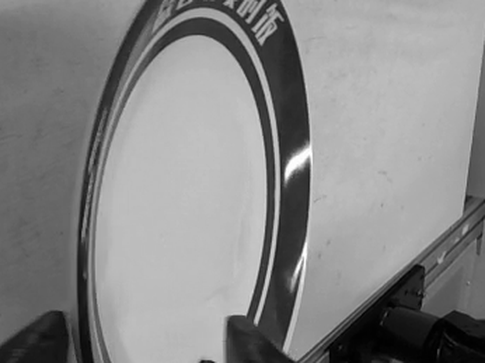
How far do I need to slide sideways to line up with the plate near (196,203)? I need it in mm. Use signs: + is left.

-18

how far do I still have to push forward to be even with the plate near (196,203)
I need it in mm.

87

